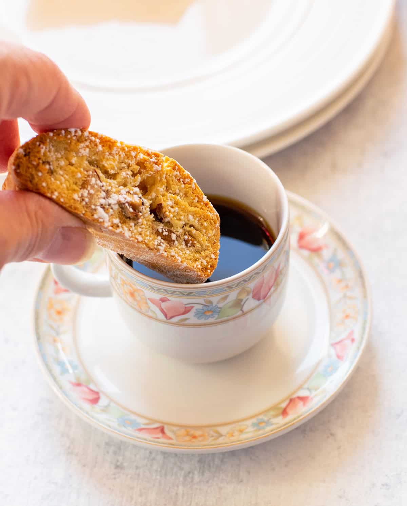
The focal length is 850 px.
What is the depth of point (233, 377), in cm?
31.5
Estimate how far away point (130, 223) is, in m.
0.261
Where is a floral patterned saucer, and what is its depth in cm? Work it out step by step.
Location: (222, 386)
Endpoints: (57, 391), (369, 320)
Apparent size = sqrt((369 - 57)^2 + (391 - 320)^2) = 320 px
Actual size: about 12.0 cm
Distance = focal length * actual size / apparent size = 850 * 12.0 / 320 = 31.9 cm
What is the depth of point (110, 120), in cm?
38.9
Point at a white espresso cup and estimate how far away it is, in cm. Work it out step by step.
Location: (210, 302)
Endpoints: (151, 346), (273, 172)
Apparent size = sqrt((273 - 151)^2 + (346 - 172)^2) = 213 px
Actual size: about 7.5 cm
Distance = focal length * actual size / apparent size = 850 * 7.5 / 213 = 29.9 cm
